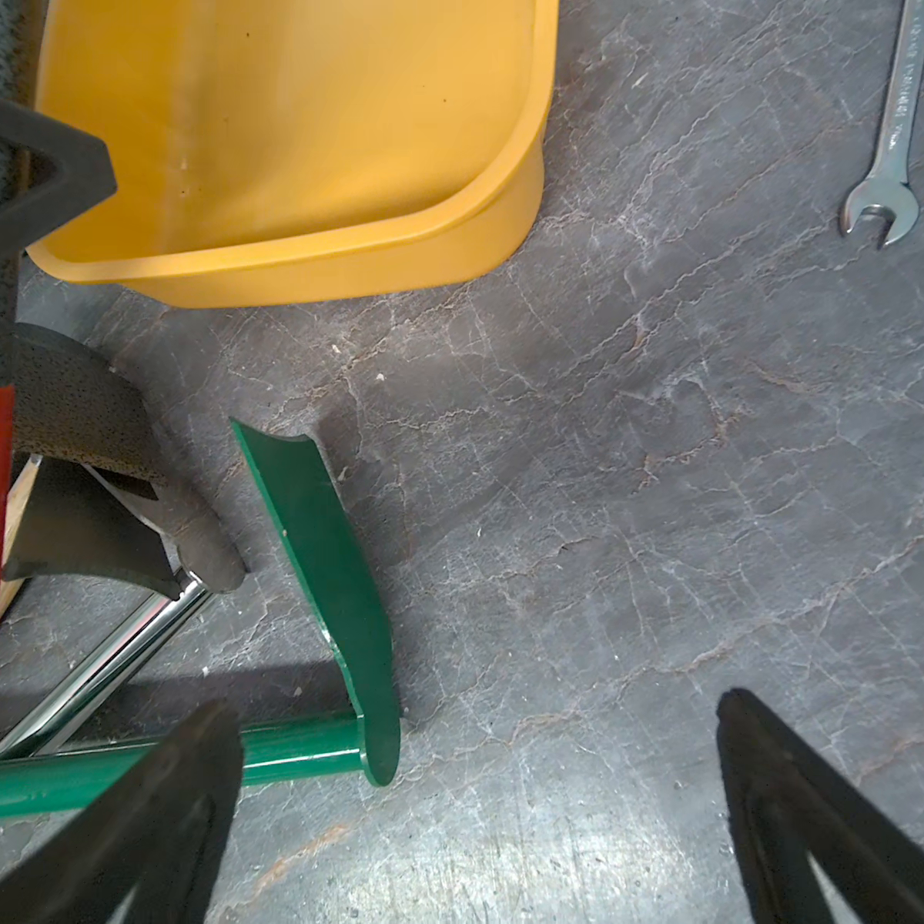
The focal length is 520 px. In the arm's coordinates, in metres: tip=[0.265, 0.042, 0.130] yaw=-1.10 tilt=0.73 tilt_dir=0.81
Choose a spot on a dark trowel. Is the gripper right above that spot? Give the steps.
Dark trowel: at (92, 448)
Going straight down, the gripper lands at: (564, 650)
Error right in the picture ≈ -0.202 m
Error up in the picture ≈ 0.078 m
Picture right, in the arm's axes = (cos(yaw), sin(yaw)) = (cos(-1.10), sin(-1.10)) = (0.454, -0.891)
Picture up, in the arm's axes = (-sin(yaw), cos(yaw)) = (0.891, 0.454)
Move = error right · picture right + error up · picture up = -0.202 · (0.454, -0.891) + 0.078 · (0.891, 0.454) = (-0.022, 0.215) m
Target = tip + move = (0.265, 0.042) + (-0.022, 0.215) = (0.243, 0.257) m
Distance to move = √((-0.022)² + 0.215²) = 0.216 m
Lined up (within 0.02 m)? 0.216 ≥ 0.02, so no
